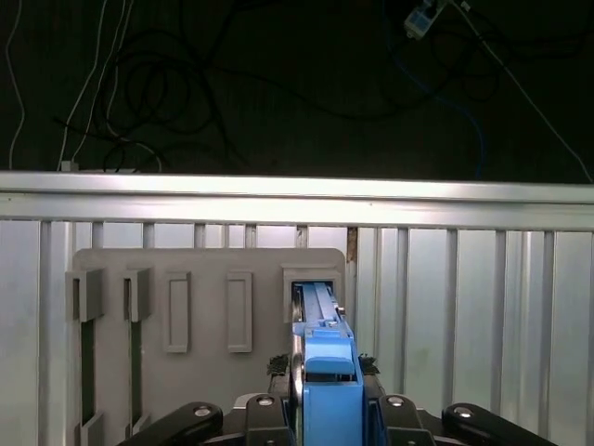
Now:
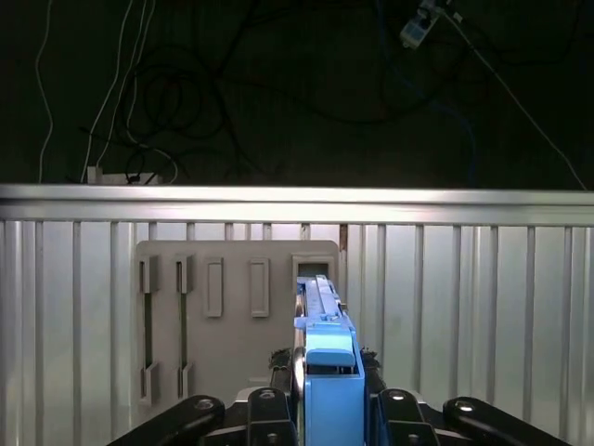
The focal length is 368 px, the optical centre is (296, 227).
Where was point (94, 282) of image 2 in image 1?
[17, 302]
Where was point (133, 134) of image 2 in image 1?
[113, 126]
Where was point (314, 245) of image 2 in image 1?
[312, 255]
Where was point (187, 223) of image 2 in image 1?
[144, 224]
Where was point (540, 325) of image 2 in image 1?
out of view
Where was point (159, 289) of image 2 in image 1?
[104, 314]
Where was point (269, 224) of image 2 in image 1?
[254, 226]
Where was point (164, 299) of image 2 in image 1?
[111, 328]
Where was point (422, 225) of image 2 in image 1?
[456, 230]
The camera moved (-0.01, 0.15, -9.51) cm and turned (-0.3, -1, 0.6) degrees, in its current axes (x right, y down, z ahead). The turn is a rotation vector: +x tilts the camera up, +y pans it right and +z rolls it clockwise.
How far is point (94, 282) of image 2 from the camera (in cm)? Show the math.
In image 1: (17, 302)
Lens distortion: small
Corrected for the turn = (17, 302) rotated by (0.3, 1, -0.6) degrees = (28, 302)
Disparity in x = 28 - 94 = -66 px
Pixels from centre = 28 - 296 = -268 px
Depth = (focal length × move right - pixels from centre × move ahead) / disparity = (368 × (-0.01) - (-268) × (-9.51)) / (-66) = (-3.68 - 2548.68) / (-66) = -2552.36 / (-66) = 38.7 cm
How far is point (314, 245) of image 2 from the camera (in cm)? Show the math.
In image 1: (312, 255)
Lens distortion: small
Corrected for the turn = (312, 255) rotated by (0.3, 1, -0.6) degrees = (319, 253)
Disparity in y = 253 - 245 = 8 px, too small to triangulate
Depth by eye ≈ 37.7 cm
